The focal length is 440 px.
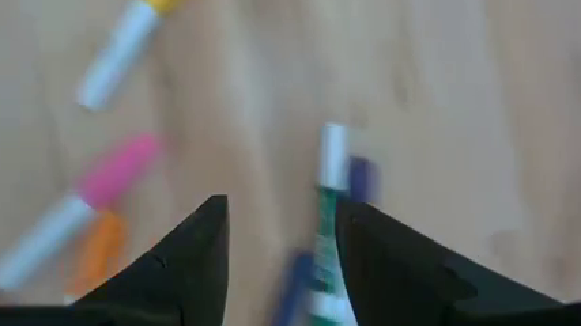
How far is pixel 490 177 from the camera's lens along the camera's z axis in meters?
0.24

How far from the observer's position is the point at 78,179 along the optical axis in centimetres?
18.4

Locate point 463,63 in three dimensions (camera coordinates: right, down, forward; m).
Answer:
(0.088, -0.052, 0.236)

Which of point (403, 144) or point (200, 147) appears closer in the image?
point (200, 147)

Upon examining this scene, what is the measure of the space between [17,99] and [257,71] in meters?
0.11

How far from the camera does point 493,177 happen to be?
245mm

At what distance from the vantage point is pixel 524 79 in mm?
247

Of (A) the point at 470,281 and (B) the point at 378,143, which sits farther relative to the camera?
(B) the point at 378,143

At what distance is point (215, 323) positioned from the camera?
0.275 ft

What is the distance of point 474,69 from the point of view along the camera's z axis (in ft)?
0.78

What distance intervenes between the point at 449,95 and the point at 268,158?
0.330ft

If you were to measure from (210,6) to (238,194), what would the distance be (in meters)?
0.09

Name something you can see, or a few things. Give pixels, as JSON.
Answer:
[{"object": "green marker", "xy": [327, 243]}]

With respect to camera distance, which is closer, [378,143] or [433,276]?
[433,276]

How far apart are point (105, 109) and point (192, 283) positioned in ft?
0.47

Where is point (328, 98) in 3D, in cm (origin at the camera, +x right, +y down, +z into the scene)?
(1.8, -3.1, 21.6)

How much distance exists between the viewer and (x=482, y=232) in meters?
0.24

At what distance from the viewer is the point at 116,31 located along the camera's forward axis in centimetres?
18.4
